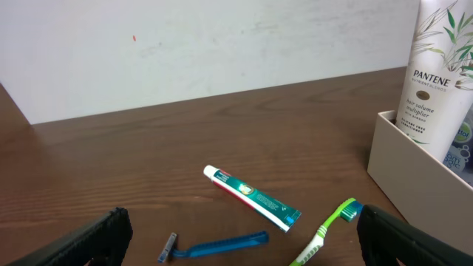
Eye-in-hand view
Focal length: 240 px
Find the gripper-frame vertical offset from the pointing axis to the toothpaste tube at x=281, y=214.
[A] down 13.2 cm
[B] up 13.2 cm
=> [A] down 13.2 cm
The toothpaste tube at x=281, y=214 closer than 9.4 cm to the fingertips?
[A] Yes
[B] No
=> [B] No
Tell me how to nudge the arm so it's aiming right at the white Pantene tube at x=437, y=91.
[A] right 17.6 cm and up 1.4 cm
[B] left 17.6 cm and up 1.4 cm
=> [A] right 17.6 cm and up 1.4 cm
